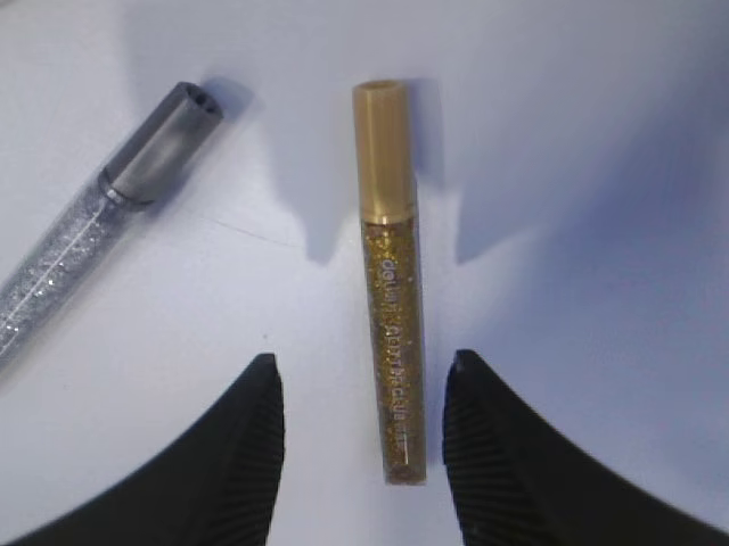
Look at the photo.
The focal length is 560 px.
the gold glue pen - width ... 0.015 meters
